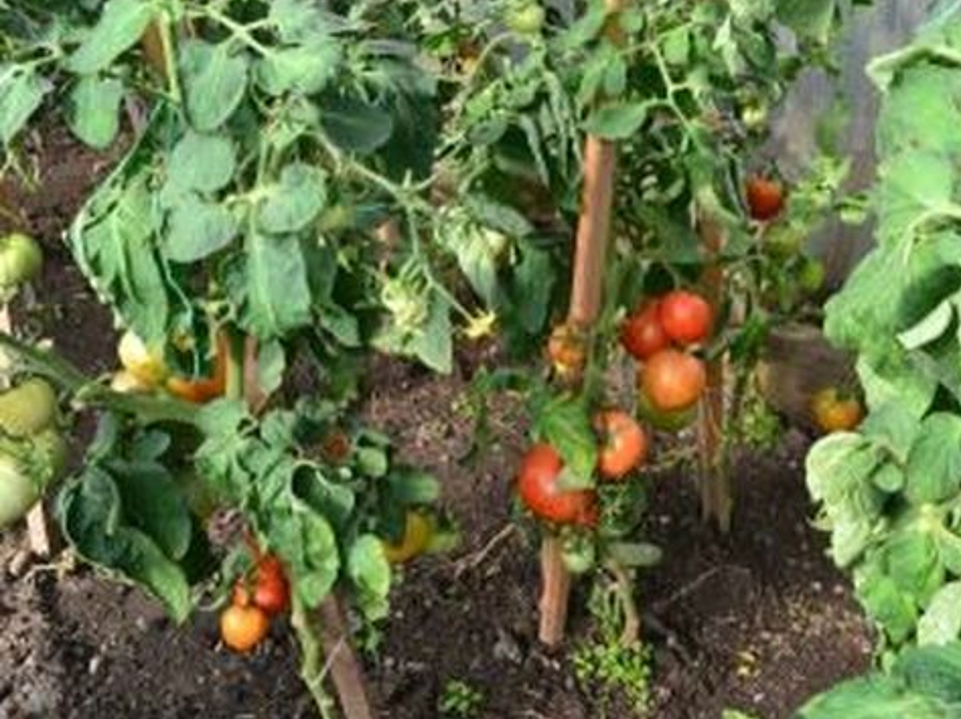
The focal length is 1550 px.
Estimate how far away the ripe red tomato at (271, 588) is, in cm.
173.7
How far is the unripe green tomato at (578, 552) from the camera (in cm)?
198.6
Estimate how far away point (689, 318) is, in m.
1.776
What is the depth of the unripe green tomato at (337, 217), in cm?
140.5
